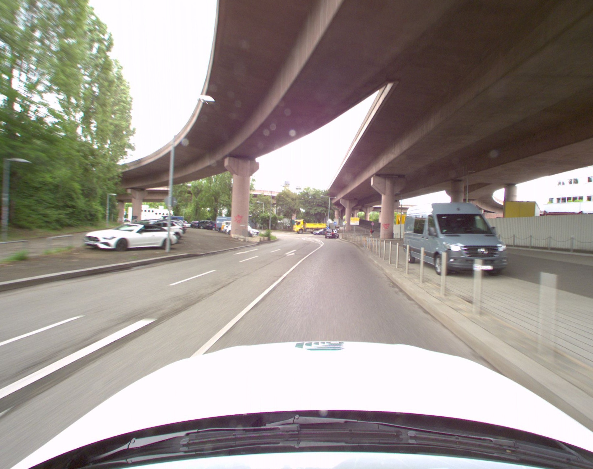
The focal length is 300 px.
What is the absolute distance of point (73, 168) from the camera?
26984 mm

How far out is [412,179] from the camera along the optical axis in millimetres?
64657

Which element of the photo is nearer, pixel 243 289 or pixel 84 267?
pixel 243 289

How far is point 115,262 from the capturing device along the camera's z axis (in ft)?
39.1

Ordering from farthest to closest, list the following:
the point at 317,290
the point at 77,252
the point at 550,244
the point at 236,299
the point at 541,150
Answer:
the point at 541,150 → the point at 550,244 → the point at 77,252 → the point at 317,290 → the point at 236,299

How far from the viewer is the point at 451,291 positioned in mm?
6339

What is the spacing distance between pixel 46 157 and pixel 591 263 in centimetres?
2905

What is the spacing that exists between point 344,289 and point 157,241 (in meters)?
13.5

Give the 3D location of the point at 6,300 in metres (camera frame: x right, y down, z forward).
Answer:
(-5.93, 1.33, 6.60)

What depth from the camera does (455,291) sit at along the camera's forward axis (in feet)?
22.6

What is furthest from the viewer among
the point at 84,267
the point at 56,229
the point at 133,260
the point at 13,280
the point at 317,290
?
the point at 56,229

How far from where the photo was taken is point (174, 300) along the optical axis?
21.4ft

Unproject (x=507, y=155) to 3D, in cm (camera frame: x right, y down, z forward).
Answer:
(2537, -940, 3413)

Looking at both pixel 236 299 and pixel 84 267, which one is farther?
pixel 84 267

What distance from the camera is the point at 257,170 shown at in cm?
3620

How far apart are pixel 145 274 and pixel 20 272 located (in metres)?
3.07

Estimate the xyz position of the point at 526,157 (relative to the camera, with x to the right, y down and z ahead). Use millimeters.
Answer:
(25212, -8323, 30844)

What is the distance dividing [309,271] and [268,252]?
8923 millimetres

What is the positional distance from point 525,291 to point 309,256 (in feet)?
37.7

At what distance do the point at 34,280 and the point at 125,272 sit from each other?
2.50 m

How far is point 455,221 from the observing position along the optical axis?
1244 cm

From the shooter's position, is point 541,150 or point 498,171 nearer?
point 541,150

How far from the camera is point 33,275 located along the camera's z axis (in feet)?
28.7
